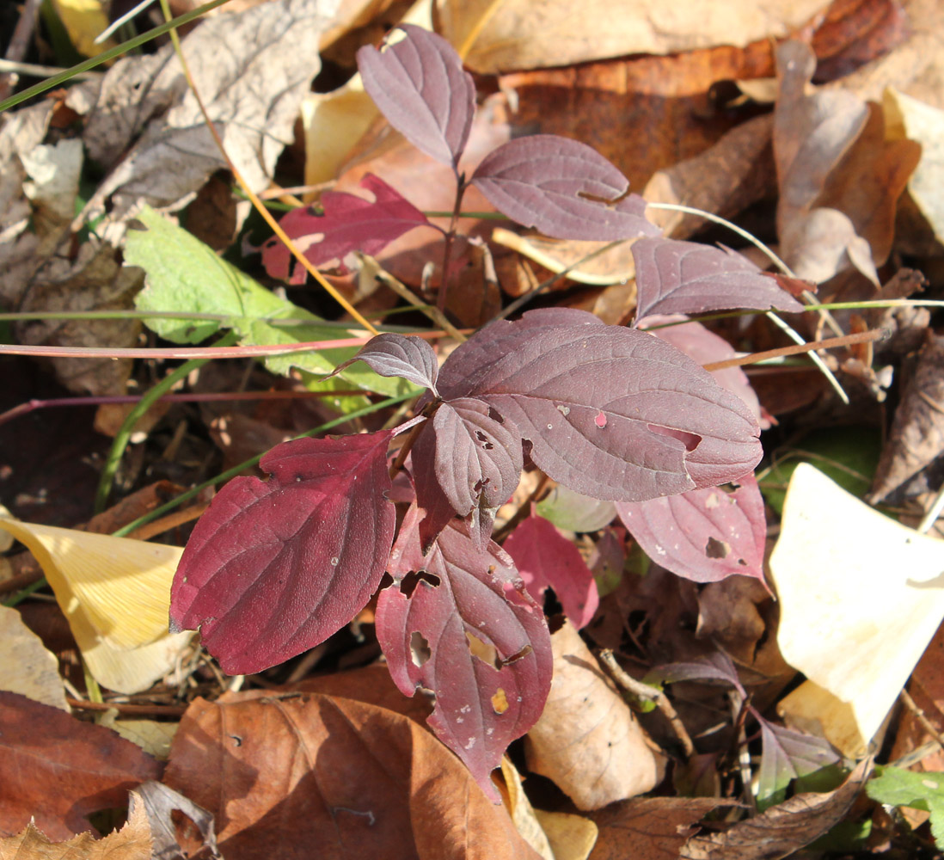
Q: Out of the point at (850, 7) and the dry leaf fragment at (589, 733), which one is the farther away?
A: the point at (850, 7)
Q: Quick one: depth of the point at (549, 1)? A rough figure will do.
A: 10 inches
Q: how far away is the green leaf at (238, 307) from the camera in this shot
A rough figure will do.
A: 9 inches
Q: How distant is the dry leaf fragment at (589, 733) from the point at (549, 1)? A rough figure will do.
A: 7 inches
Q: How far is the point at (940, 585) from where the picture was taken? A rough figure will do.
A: 8 inches
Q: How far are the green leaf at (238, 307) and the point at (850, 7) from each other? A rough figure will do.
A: 7 inches
